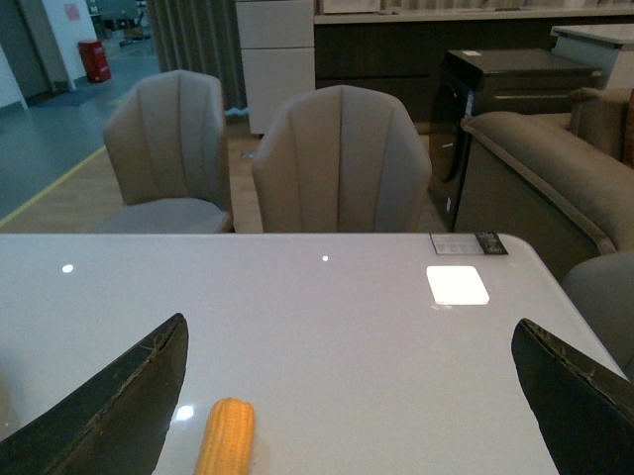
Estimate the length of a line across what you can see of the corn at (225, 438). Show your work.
Actual size ≈ 5.0 cm
Endpoints: (204, 434), (253, 444)
Size in the image = √((253 − 204)² + (444 − 434)²) = 50 px
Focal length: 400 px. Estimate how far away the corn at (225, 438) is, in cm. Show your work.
Depth = focal length × actual size / size in the image = 400 × 5.0 / 50 = 40.0 cm
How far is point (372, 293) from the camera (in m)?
0.670
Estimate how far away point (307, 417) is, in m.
0.463
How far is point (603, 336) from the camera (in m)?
0.600
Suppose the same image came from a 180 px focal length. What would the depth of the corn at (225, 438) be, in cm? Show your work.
Depth = focal length × actual size / size in the image = 180 × 5.0 / 50 = 18.0 cm
